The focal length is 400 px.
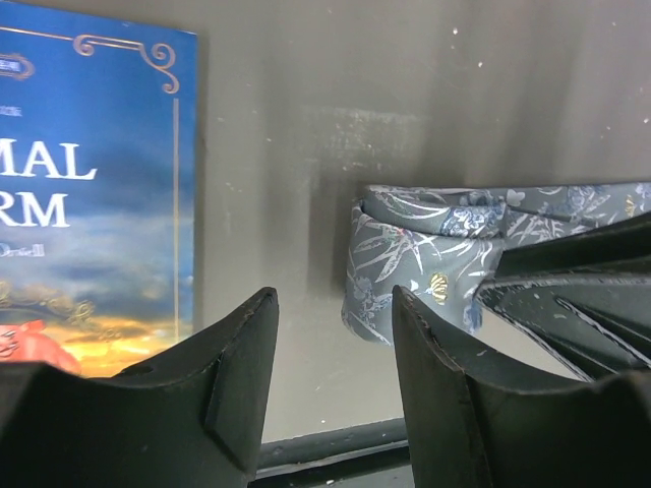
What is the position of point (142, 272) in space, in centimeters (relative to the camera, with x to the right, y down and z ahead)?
(-8.0, 1.2, 16.8)

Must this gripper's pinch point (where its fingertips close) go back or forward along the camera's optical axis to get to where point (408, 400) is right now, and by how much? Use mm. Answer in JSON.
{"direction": "back", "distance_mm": 34}

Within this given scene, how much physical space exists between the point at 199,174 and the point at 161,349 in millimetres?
82

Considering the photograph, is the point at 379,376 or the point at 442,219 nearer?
the point at 442,219

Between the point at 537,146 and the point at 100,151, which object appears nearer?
the point at 100,151

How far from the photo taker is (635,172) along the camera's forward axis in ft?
0.838

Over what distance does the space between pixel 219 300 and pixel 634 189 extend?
0.266m

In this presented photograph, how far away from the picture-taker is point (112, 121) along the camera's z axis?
0.147 metres

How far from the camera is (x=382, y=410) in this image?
250 mm

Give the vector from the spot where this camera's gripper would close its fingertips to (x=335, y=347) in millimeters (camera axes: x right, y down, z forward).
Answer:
(2, 38, 74)

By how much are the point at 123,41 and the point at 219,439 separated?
0.138 metres

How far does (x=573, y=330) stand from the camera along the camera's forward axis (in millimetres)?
169

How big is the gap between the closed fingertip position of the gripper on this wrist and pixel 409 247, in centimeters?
4.0

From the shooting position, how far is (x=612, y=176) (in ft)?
0.821

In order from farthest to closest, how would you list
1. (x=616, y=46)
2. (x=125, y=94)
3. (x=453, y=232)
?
(x=616, y=46) → (x=453, y=232) → (x=125, y=94)

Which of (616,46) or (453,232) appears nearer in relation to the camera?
(453,232)

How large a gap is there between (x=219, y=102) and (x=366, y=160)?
73 mm

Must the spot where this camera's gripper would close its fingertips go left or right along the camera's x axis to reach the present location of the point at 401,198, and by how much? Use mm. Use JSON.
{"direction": "right", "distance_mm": 28}

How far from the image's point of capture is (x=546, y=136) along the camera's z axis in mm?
225

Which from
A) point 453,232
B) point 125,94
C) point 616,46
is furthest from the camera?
point 616,46

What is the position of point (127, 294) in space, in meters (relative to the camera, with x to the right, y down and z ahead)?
(-0.087, 0.021, 0.169)

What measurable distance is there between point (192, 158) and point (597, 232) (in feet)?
0.597

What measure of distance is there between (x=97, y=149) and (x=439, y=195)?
0.476 feet

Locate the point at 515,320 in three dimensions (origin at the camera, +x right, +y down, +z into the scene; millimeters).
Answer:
(85, 35, 183)

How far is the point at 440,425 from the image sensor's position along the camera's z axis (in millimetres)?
80

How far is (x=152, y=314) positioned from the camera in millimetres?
175

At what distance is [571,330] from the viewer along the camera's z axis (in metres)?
0.169
